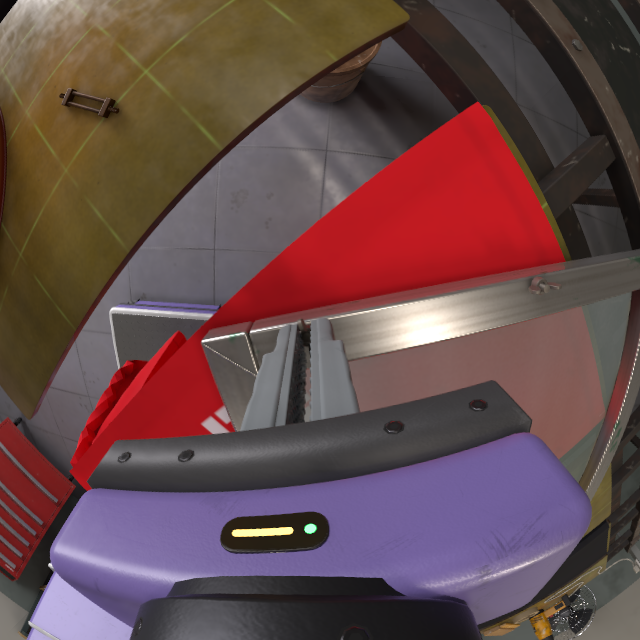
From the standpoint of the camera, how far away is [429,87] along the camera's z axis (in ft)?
3.100

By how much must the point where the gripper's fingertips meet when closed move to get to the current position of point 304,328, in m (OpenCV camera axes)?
(-0.002, -0.007, -0.008)

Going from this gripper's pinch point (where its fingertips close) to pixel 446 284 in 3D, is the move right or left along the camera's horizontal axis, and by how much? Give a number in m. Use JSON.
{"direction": "right", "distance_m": 0.098}

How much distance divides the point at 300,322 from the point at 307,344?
1.9cm

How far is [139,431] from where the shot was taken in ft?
0.862

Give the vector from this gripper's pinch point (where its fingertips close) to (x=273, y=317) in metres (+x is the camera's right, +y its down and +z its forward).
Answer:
(-0.026, -0.014, 0.034)

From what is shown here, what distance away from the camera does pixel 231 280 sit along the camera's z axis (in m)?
1.190

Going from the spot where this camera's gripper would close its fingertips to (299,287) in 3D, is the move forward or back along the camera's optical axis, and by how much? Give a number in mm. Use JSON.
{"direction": "forward", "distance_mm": 36}

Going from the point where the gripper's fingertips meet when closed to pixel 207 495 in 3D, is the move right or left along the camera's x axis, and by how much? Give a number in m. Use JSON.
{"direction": "left", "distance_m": 0.016}

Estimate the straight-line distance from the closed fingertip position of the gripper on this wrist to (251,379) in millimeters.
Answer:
58

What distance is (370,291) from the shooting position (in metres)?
0.223

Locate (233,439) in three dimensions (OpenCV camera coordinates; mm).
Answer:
(-21, 30, 72)

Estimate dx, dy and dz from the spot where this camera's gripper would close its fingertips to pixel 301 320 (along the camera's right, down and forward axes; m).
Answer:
(-0.004, -0.012, -0.009)

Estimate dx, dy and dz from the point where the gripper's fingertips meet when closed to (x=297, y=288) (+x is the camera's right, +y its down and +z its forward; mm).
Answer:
(-9, -34, 36)

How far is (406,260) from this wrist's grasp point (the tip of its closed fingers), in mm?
93

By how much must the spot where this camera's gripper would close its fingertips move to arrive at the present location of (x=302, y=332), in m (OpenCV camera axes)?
(-0.004, -0.005, 0.001)

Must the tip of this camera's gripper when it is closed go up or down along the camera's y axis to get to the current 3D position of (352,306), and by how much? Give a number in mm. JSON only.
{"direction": "up", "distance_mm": 21}

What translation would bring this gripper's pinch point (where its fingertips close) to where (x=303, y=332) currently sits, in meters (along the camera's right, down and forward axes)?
(-0.003, -0.005, 0.001)
